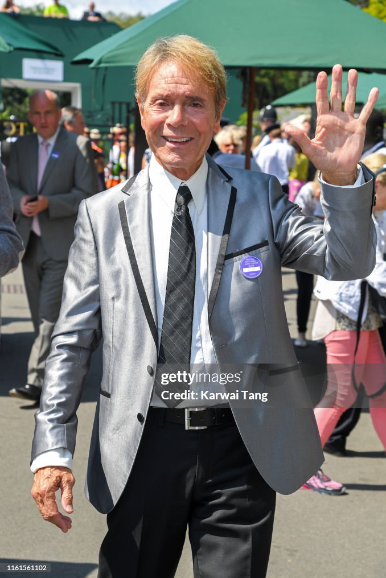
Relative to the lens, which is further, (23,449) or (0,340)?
(0,340)

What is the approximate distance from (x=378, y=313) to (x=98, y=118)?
1571 cm

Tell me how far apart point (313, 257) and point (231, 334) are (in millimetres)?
324

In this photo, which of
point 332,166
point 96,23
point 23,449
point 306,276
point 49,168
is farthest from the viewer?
point 96,23

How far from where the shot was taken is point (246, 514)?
2313 mm

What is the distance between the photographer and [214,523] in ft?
7.58

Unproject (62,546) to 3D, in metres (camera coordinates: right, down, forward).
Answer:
(-0.65, 1.29, 3.98)

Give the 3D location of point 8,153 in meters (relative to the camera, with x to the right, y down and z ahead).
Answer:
(-1.54, -1.13, 6.64)

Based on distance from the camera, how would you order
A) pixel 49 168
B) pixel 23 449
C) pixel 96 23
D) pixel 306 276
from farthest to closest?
pixel 96 23 > pixel 306 276 > pixel 49 168 > pixel 23 449

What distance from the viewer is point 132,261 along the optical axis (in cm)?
232

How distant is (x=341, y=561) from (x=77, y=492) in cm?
162

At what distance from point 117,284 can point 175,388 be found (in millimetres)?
348

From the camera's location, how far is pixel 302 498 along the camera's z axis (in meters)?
4.67

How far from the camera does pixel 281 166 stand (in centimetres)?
1119

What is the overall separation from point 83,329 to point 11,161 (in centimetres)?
450

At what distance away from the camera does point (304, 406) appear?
241 centimetres

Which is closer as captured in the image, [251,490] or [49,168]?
[251,490]

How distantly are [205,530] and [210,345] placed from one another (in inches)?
21.6

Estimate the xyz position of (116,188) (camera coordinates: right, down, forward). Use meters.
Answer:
(-0.24, -0.31, 2.48)

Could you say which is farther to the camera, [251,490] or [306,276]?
[306,276]

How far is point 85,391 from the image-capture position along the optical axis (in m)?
6.68

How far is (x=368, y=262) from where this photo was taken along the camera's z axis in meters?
2.17

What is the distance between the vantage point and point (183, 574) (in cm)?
379
